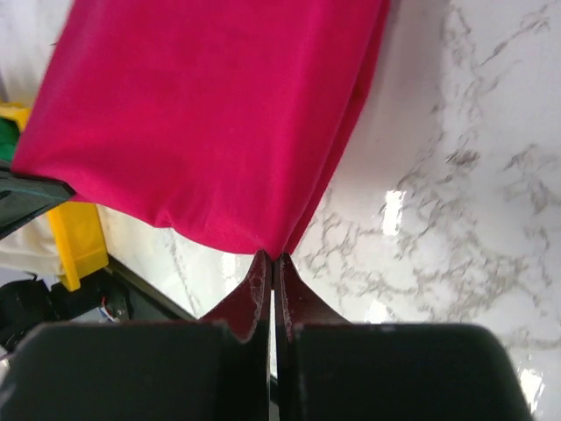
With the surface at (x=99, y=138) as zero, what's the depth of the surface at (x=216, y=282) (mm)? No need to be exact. Around 126 millimetres deeper.
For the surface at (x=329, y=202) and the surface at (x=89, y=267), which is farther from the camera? I'd go with the surface at (x=89, y=267).
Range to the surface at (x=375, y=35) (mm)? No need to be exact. The surface at (x=375, y=35) sits about 158 millimetres away.
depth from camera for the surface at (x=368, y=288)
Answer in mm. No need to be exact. Roughly 213 millimetres from the viewpoint.
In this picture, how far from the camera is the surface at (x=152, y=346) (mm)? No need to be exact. It's roughly 32 millimetres from the lens.
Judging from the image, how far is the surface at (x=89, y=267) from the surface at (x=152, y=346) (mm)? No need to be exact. My estimate is 535 millimetres.
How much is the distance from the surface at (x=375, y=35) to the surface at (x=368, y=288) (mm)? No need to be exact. Roughly 141 millimetres in a straight line.
